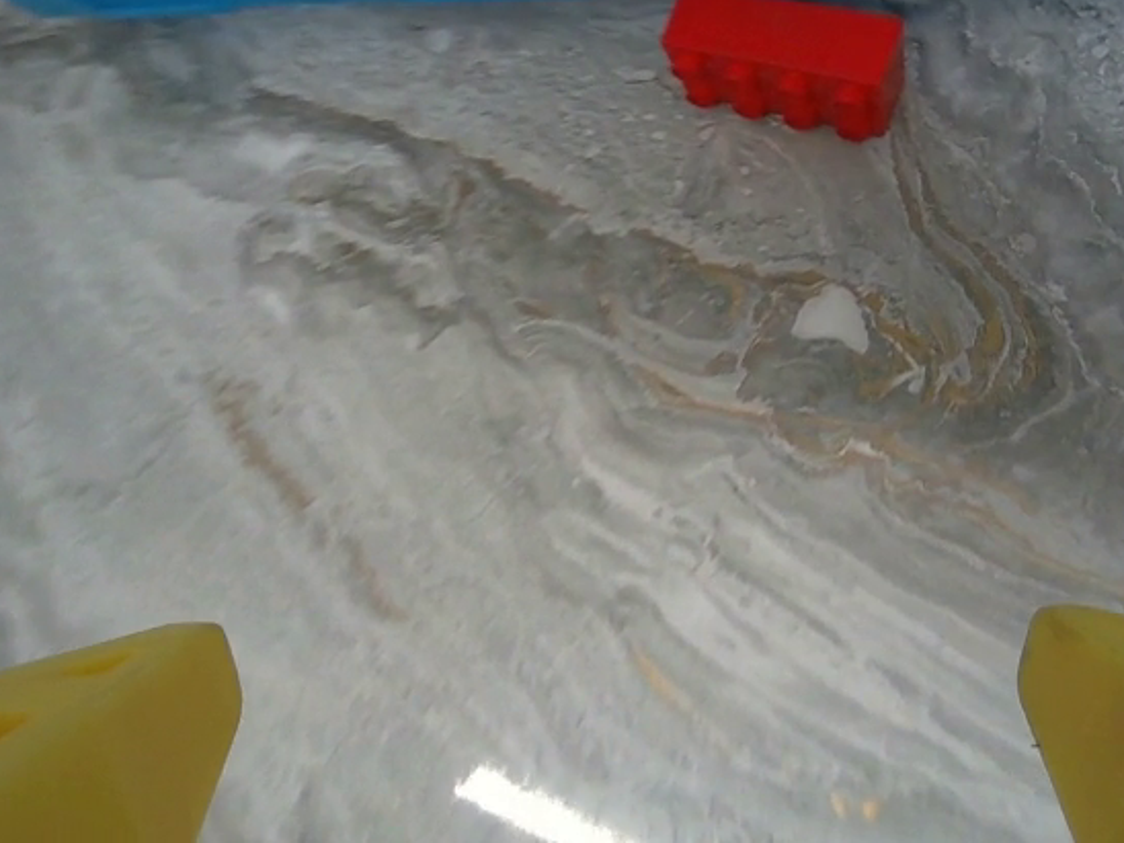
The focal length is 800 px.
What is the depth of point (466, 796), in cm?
23.6
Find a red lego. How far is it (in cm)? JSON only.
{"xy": [815, 64], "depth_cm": 21.0}
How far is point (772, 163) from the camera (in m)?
0.242
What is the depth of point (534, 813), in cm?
22.8
